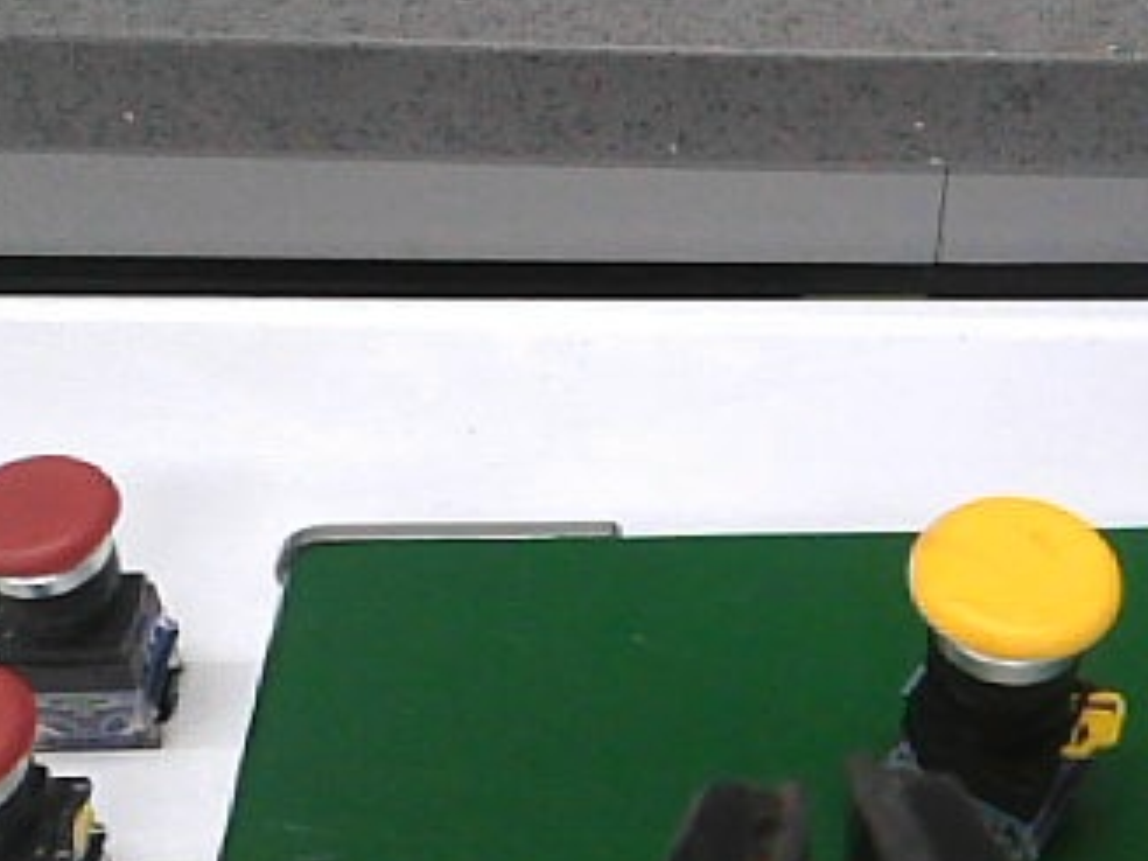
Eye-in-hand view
Find the distance between the yellow round button cap at (1013, 575) and the camera. Measure in centimetres. Digits only.
31.0
Tell me if the yellow round button cap at (1013, 575) is wider than 5cm.
no
